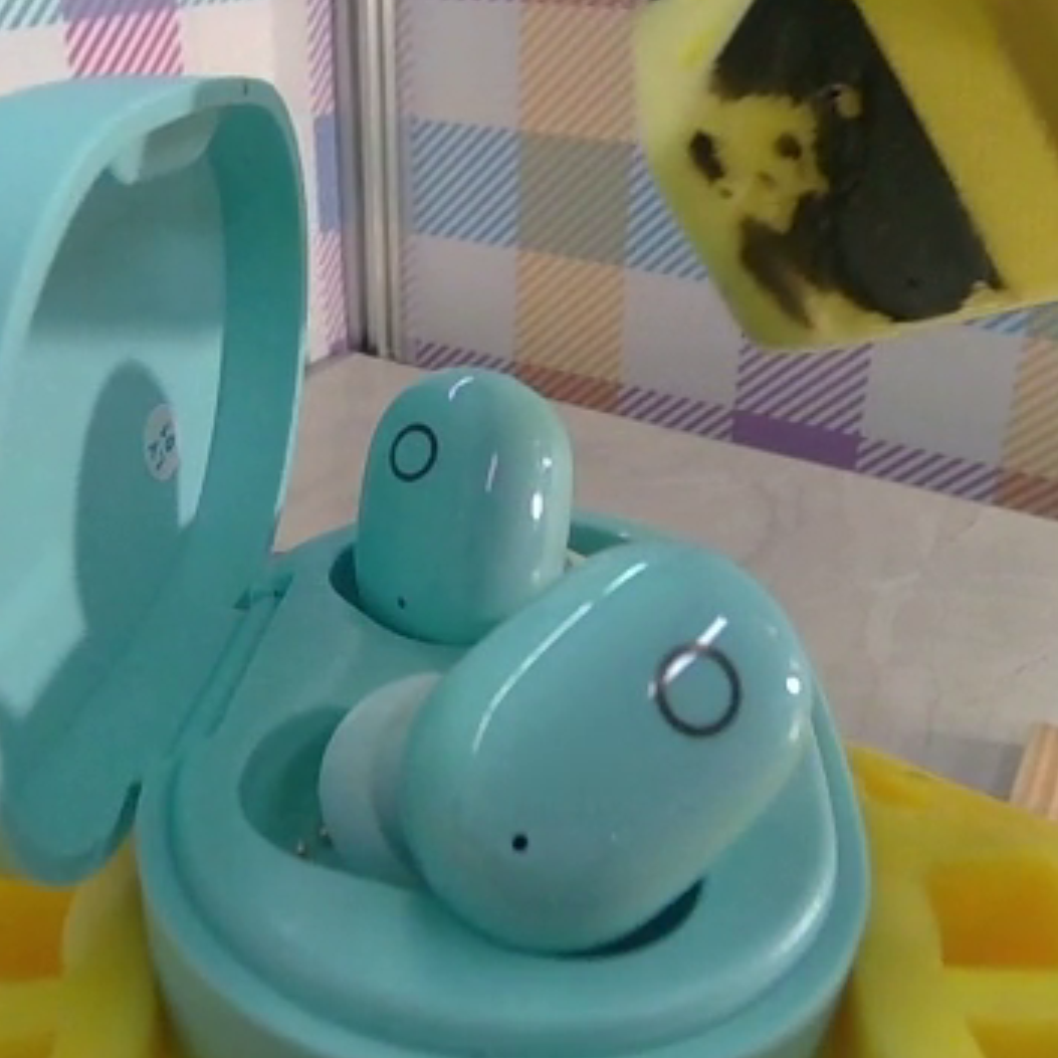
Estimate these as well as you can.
If this photo were rotated 90 degrees counterclockwise, would the pale blue charging case near column 28, row 257 end up nearer the bottom or top?
bottom
Which thirds line would the pale blue charging case near column 28, row 257 have to cross the centre of the frame to reach: left or right?
right
